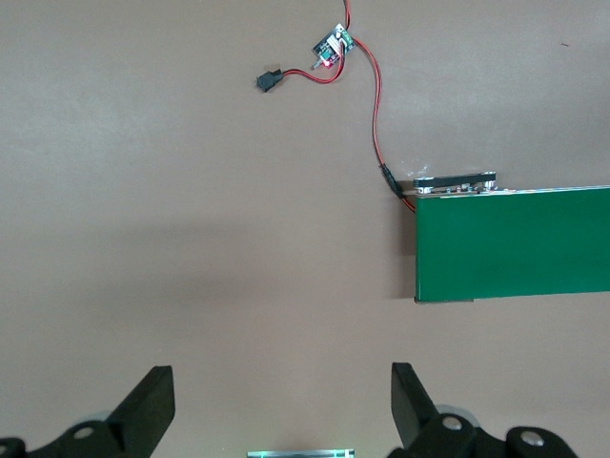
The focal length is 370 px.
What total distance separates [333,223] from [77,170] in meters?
0.401

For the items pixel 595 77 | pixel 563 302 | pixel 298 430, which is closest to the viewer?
pixel 595 77

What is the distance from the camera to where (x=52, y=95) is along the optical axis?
1.765ft

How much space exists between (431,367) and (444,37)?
516mm

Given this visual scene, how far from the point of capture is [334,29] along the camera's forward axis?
20.12 inches

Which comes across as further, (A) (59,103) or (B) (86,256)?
(B) (86,256)

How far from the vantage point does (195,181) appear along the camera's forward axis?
22.21 inches

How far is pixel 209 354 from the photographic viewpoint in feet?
2.049

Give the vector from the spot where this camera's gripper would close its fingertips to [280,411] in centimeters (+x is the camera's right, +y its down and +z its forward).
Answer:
(-3.8, 25.1, 48.2)

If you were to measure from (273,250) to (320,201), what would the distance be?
0.353 feet

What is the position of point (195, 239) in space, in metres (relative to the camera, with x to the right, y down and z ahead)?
(-0.177, 0.011, 0.583)

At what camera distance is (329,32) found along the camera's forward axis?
0.513 metres

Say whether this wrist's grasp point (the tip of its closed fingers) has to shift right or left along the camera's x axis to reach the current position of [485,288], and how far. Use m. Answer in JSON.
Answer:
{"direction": "right", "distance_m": 0.261}

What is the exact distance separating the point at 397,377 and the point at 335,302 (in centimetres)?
46.7

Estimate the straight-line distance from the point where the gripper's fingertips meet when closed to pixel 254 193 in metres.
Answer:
0.427

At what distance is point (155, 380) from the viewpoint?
0.442 ft

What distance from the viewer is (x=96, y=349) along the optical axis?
0.625 meters

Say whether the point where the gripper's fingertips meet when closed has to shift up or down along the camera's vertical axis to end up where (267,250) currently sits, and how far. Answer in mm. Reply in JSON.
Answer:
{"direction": "up", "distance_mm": 35}

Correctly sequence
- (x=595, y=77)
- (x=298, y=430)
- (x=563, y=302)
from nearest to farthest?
(x=595, y=77), (x=563, y=302), (x=298, y=430)

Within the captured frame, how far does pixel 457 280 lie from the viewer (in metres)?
0.518

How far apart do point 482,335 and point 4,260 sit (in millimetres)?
792

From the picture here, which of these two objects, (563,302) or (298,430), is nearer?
(563,302)

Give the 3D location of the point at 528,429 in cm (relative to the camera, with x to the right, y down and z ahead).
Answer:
(6.0, 5.3, 9.9)

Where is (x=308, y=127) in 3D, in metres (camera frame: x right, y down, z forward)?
(0.001, -0.156, 0.545)

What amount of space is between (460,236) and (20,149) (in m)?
0.661

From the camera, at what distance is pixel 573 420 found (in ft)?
2.104

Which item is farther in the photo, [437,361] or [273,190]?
[437,361]
